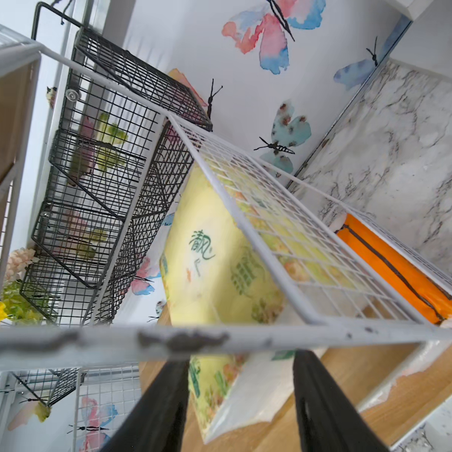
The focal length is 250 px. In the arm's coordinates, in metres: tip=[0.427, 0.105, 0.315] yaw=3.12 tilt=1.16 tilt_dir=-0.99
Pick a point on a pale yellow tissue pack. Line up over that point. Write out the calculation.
Pale yellow tissue pack: at (221, 287)
Spot straight below the gripper: (248, 367)
Gap right in the image ~ -0.012 m
Gap up in the image ~ 0.030 m
Image right, in the arm's axes = (cos(yaw), sin(yaw)) = (cos(3.12), sin(3.12)) = (-1.000, 0.022)
Image up, in the arm's axes = (-sin(yaw), cos(yaw)) = (-0.022, -1.000)
Move = gap right * image right + gap up * image up = -0.012 * (-1.000, 0.022) + 0.030 * (-0.022, -1.000) = (0.011, -0.030) m
New position = tip + move = (0.427, 0.105) + (0.011, -0.030) = (0.438, 0.075) m
Length of the move = sqrt(0.011**2 + (-0.030)**2) = 0.032 m
Lined up before the move (within 0.02 m)? 0.032 >= 0.02, so no
